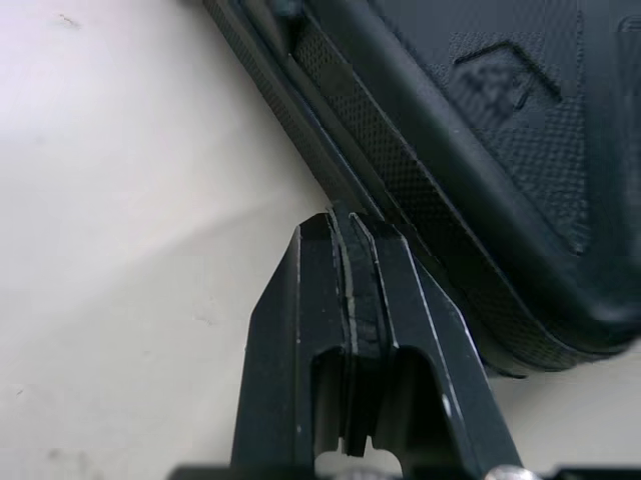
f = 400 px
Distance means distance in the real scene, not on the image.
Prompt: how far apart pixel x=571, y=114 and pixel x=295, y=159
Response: 7.3 centimetres

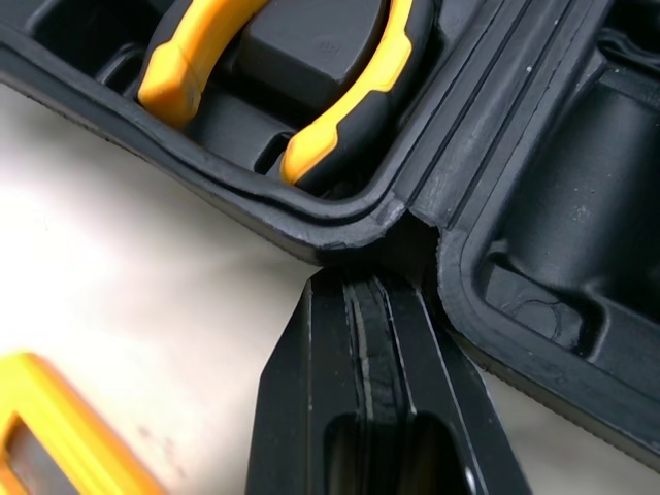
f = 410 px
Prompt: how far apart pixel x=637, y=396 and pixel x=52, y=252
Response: 13.4 centimetres

